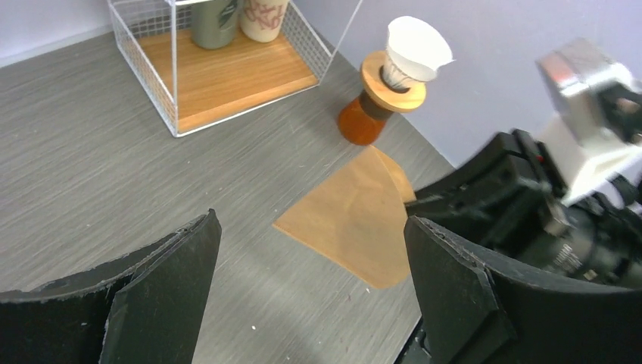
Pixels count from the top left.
* **the brown paper coffee filter located at [346, 220] lateral offset from jaws:** right 2.2 cm
* **end effector advance needed to reach the brown paper coffee filter located at [346, 220]:** 5.0 cm
